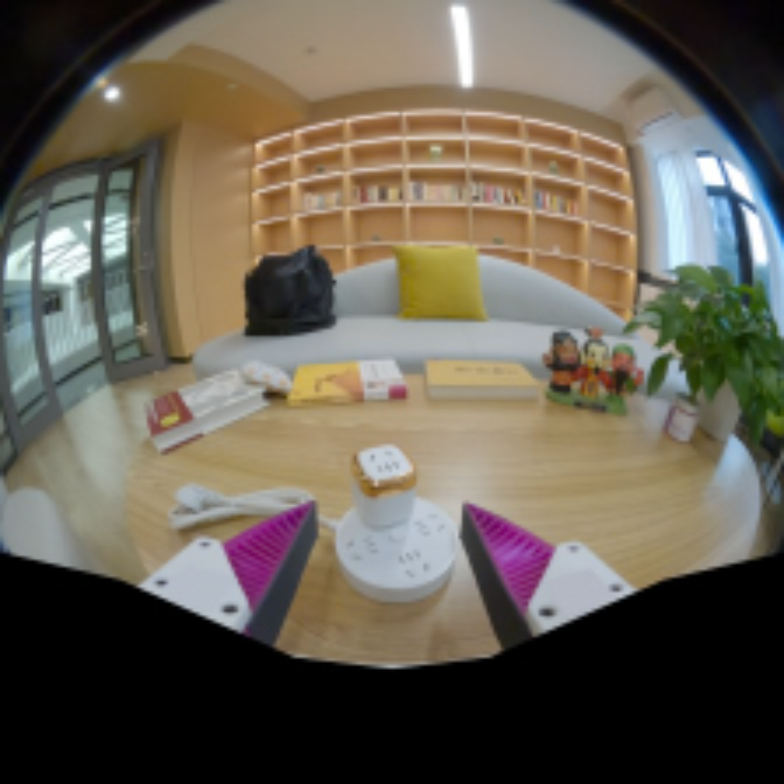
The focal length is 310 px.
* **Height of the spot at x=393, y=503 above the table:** 6.4 centimetres
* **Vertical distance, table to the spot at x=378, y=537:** 3.1 centimetres
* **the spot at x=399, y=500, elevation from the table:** 6.6 centimetres
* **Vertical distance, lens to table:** 23.0 centimetres
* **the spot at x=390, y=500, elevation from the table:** 6.8 centimetres
